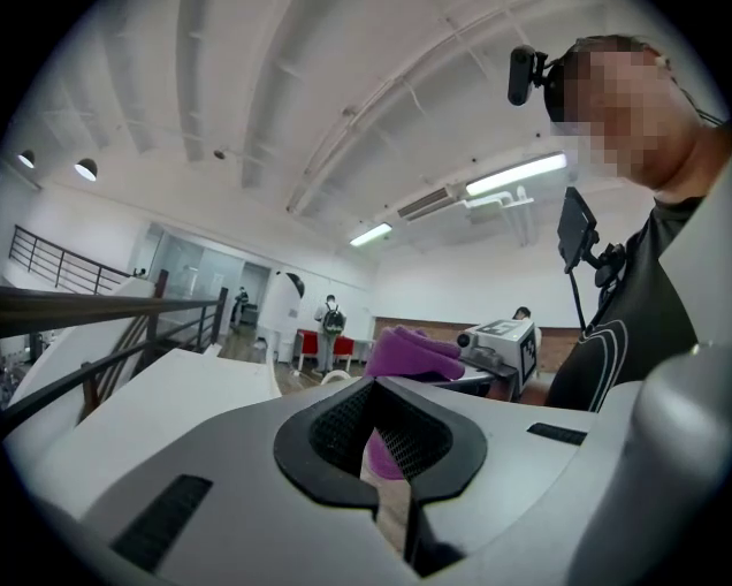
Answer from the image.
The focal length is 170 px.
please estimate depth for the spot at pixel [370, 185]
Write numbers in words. two hundred ninety-eight centimetres
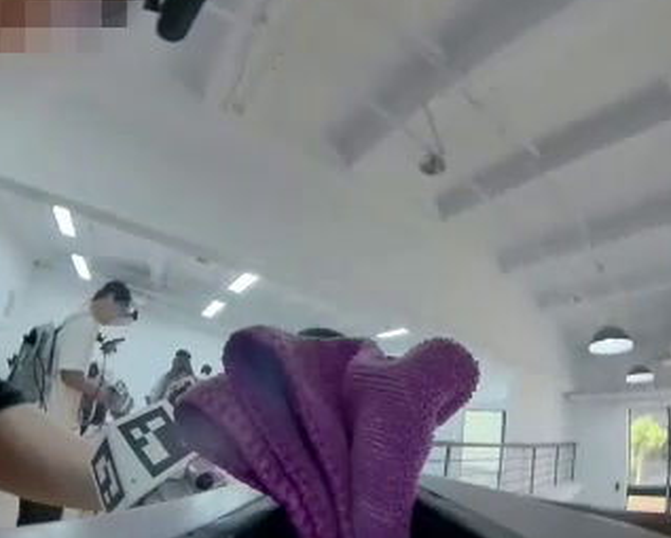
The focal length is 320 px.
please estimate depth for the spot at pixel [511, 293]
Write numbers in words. five hundred twenty centimetres
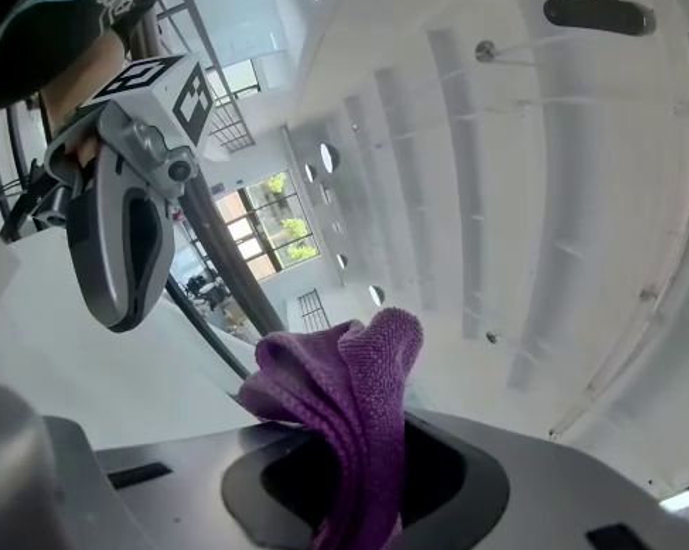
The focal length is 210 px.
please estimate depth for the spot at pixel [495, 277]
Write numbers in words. three hundred eight centimetres
